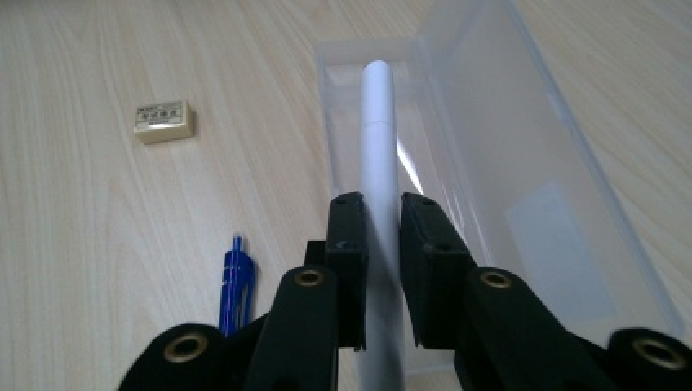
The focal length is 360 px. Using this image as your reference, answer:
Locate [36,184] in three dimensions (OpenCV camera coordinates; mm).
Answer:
(-184, -6, 210)

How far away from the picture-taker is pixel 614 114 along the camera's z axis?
250mm

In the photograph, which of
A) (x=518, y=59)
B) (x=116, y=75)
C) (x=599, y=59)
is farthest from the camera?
(x=599, y=59)

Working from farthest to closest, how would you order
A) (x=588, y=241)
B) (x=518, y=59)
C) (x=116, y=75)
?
(x=116, y=75) > (x=518, y=59) > (x=588, y=241)

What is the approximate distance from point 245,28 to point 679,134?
0.324 meters

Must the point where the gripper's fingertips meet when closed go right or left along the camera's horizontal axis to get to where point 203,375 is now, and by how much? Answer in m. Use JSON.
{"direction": "left", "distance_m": 0.029}

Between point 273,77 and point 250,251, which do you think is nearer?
point 250,251

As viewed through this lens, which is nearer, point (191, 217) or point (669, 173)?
point (191, 217)

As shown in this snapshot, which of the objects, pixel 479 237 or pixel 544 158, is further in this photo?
pixel 479 237

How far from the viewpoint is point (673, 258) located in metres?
0.203

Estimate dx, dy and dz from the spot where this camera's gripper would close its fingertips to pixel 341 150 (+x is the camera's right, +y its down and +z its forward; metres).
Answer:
(-0.011, -0.035, 0.117)

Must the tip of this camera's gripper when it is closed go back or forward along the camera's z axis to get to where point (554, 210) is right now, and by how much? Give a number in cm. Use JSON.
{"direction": "forward", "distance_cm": 3.3}

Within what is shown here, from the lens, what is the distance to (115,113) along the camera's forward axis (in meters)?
0.236

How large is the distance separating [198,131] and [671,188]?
1.003 ft

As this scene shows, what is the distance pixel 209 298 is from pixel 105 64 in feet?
0.643

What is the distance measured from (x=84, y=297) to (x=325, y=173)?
0.476 feet

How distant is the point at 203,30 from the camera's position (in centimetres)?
27.7

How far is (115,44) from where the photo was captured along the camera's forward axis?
0.266 metres

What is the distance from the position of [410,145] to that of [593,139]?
0.126m

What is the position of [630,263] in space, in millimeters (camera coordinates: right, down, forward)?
(141, 34, 174)

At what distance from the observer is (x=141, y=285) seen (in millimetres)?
186

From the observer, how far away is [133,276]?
0.188 m

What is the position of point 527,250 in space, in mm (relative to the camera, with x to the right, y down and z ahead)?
(82, 25, 159)

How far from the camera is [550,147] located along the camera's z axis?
145 mm

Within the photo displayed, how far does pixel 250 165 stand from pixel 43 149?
0.131 meters

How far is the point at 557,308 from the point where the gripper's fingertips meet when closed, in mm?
91

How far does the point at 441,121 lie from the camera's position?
240 millimetres
